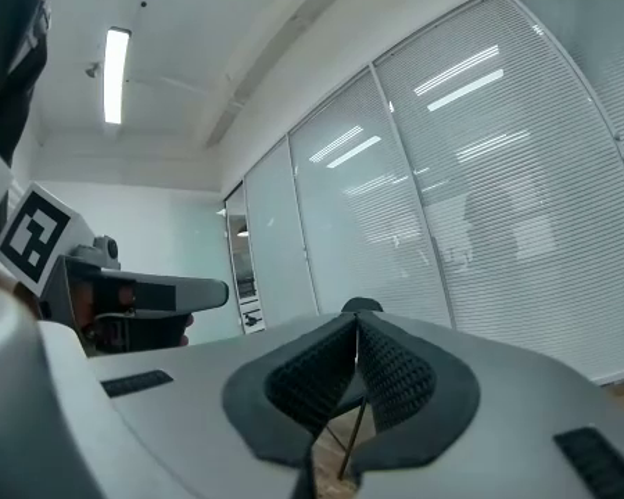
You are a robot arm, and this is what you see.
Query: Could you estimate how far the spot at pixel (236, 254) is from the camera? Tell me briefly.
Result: 3.72 m.
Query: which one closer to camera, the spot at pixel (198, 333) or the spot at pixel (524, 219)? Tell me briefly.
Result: The spot at pixel (524, 219).
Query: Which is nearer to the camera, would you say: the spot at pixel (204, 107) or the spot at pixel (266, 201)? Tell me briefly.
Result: The spot at pixel (266, 201), it seems.
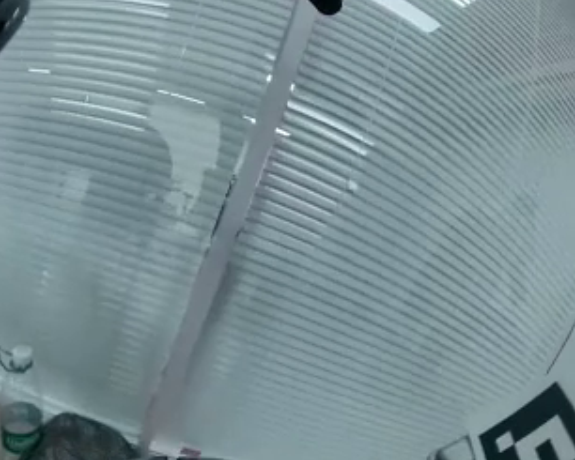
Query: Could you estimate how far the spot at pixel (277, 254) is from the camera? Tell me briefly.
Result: 0.54 m.
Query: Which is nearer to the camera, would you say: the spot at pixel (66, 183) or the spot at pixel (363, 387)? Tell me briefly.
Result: The spot at pixel (66, 183), it seems.
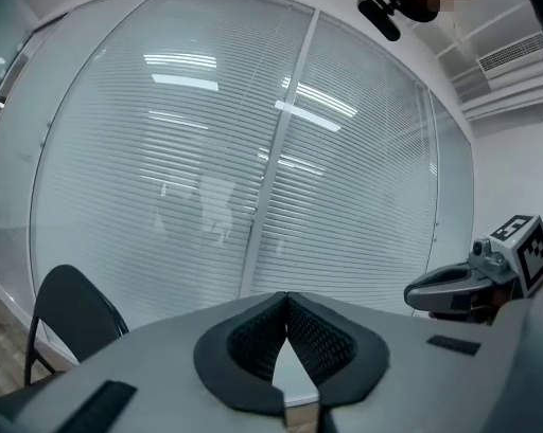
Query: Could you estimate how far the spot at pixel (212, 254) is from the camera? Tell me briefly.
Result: 0.54 m.
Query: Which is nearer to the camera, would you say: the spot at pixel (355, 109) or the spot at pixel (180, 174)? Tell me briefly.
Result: The spot at pixel (180, 174), it seems.
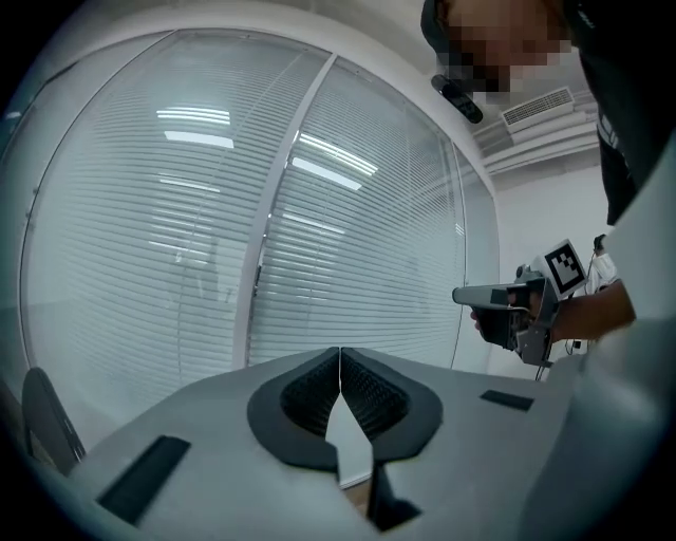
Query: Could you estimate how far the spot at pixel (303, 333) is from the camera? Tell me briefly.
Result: 0.45 m.
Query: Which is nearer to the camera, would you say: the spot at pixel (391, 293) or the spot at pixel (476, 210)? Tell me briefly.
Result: The spot at pixel (391, 293), it seems.
